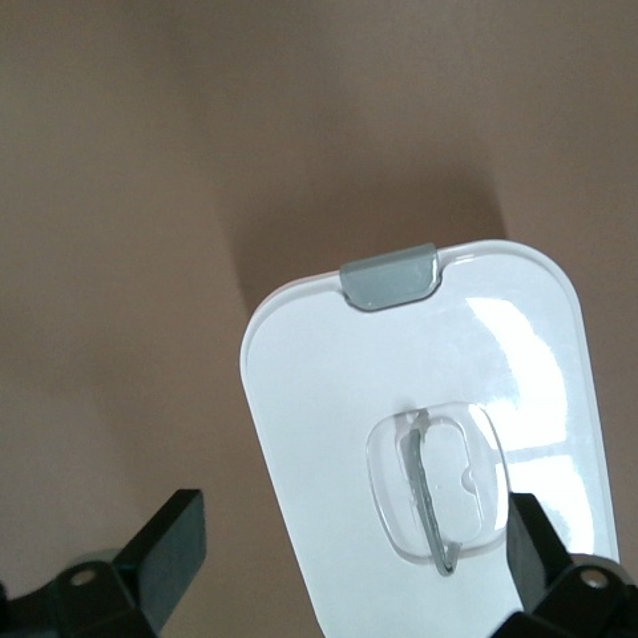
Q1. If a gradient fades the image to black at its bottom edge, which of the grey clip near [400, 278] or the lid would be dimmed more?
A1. The lid.

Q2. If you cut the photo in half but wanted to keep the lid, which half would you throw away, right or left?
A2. Left.

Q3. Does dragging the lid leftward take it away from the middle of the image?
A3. No.

